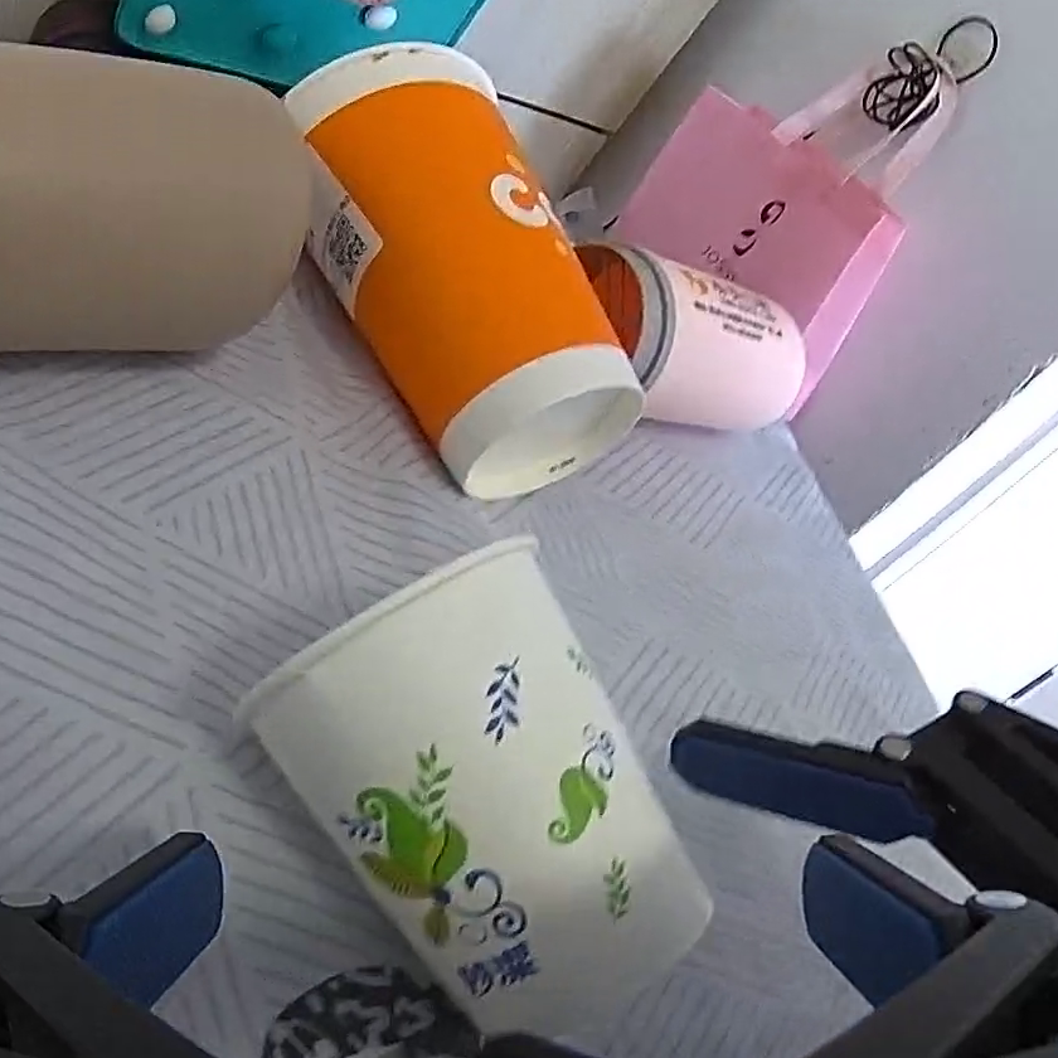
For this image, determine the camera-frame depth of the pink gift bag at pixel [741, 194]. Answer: 90.9 cm
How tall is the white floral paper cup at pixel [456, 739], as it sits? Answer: 6.8 cm
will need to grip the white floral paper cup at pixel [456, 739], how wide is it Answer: 5.2 cm
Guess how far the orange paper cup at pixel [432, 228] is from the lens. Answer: 24.4 cm
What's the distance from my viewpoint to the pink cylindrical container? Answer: 31.4 cm
